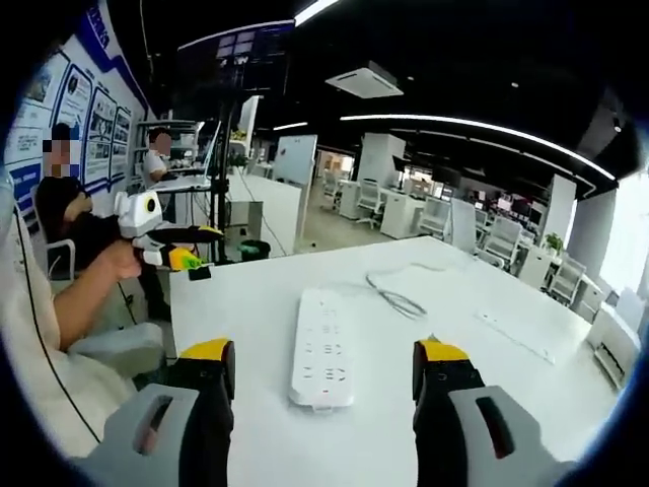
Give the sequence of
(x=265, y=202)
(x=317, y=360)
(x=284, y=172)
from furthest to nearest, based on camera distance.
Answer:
(x=284, y=172) → (x=265, y=202) → (x=317, y=360)

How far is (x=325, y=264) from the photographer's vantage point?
567mm

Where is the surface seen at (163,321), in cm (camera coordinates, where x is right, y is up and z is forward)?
(-105.9, -49.2, 106.1)

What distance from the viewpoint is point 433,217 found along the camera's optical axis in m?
3.301

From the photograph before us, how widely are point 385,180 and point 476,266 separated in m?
5.403

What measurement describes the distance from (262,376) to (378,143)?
633.1cm

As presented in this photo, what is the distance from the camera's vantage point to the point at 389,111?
383.0 centimetres

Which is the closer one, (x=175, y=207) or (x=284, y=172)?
(x=175, y=207)

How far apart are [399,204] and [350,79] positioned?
2227 mm

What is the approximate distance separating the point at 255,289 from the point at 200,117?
3.998ft

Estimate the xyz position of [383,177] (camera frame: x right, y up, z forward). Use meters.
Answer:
(1.677, 1.952, 5.597)

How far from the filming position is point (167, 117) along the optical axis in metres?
3.204

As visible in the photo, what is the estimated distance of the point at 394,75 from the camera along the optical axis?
229.8 centimetres

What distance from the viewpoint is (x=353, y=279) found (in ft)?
1.690

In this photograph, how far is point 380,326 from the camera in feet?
1.192

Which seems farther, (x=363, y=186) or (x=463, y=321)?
(x=363, y=186)

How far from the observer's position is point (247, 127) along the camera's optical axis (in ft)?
9.266
